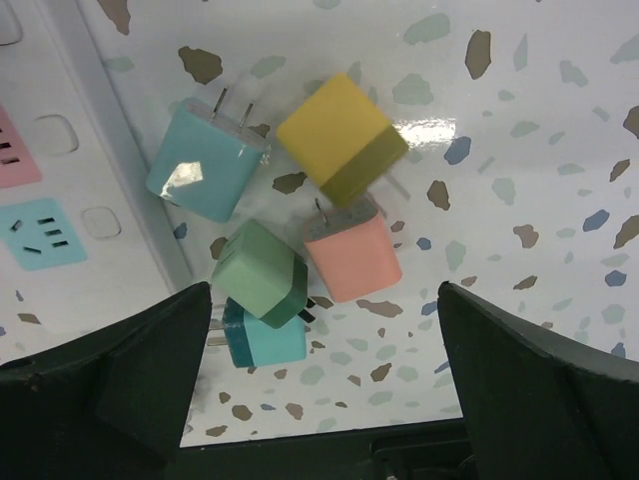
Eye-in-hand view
Input: how far the spot at (152, 257) from the spot at (486, 65)
Give it in inches. Answer in a sentence.
Output: In the real scene, the spot at (152, 257) and the spot at (486, 65) are separated by 7.3 inches, point to point.
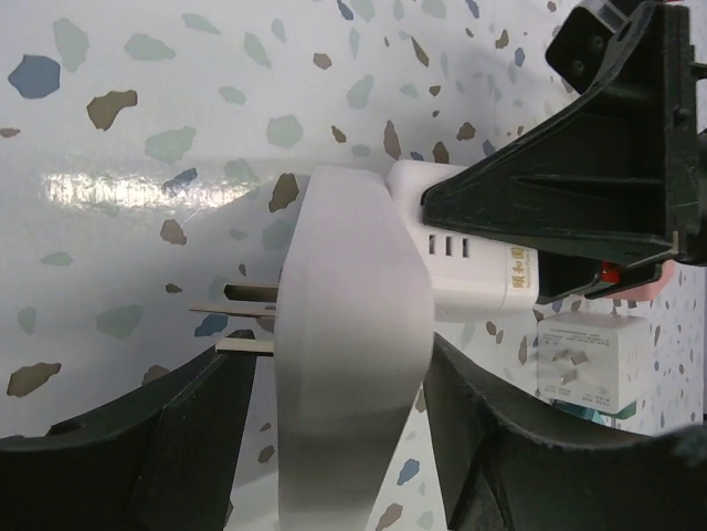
Input: how far the spot at (341, 279) from the spot at (419, 459)
Give it in inches. Answer in a sentence.
Output: In the real scene, the spot at (341, 279) and the spot at (419, 459) are separated by 8.1 inches, point to point.
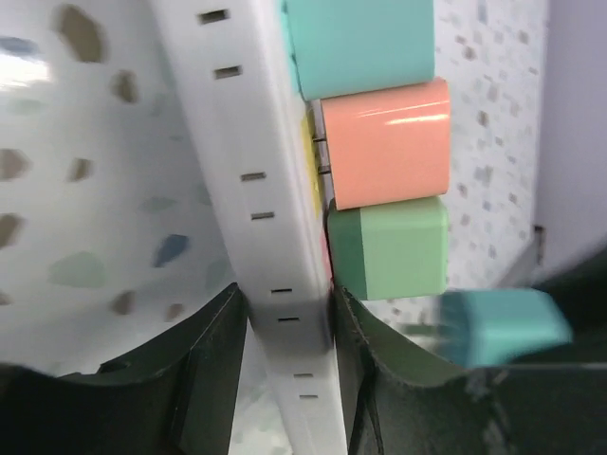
Input: how far the spot at (532, 110) from the spot at (192, 298)
Give it in inches. Answer in a sentence.
Output: In the real scene, the spot at (532, 110) and the spot at (192, 298) are separated by 20.6 inches, point to point.
